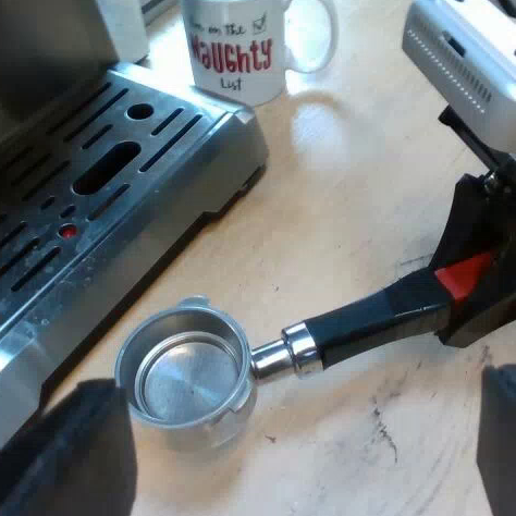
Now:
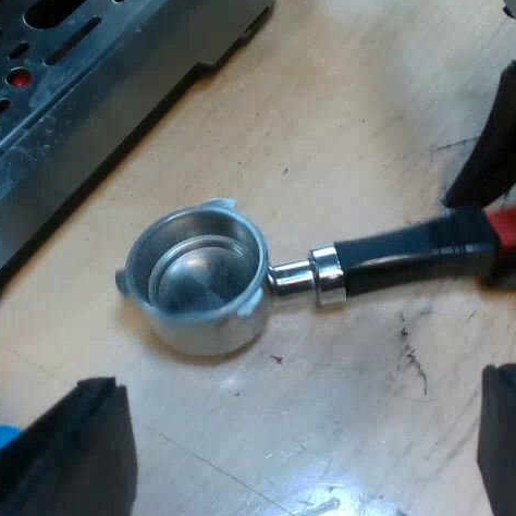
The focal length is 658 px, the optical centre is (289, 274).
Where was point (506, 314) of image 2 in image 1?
[462, 393]
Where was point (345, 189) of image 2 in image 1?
[325, 300]
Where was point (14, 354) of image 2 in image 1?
hidden
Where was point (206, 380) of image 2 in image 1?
[212, 459]
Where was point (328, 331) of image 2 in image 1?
[313, 414]
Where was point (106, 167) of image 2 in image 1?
[134, 295]
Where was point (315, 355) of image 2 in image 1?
[302, 434]
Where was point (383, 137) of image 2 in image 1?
[356, 258]
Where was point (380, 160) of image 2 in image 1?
[354, 276]
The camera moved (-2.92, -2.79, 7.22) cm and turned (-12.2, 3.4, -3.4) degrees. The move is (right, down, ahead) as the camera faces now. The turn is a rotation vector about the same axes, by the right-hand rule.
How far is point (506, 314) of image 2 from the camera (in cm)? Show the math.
In image 1: (462, 393)
Lens distortion: small
With the camera's turn undone = (462, 393) rotated by (12.2, -3.4, 3.4) degrees = (415, 260)
Shift in x = 415 - 506 = -91 px
Pixels from centre = 415 - 289 = 126 px
Depth = (focal length × move right - pixels from centre × move ahead) / shift = (658 × (-2.92) - 126 × 7.22) / (-91) = (-1921.36 - 909.72) / (-91) = -2831.08 / (-91) = 31.1 cm
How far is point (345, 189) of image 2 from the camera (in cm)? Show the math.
In image 1: (325, 300)
Lens distortion: small
With the camera's turn undone = (325, 300) rotated by (12.2, -3.4, 3.4) degrees = (289, 160)
Shift in x = 289 - 345 = -56 px
Pixels from centre = 289 - 289 = 0 px
Depth = (focal length × move right - pixels from centre × move ahead) / shift = (658 × (-2.92) - 0 × 7.22) / (-56) = (-1921.36 - 0) / (-56) = -1921.36 / (-56) = 34.3 cm
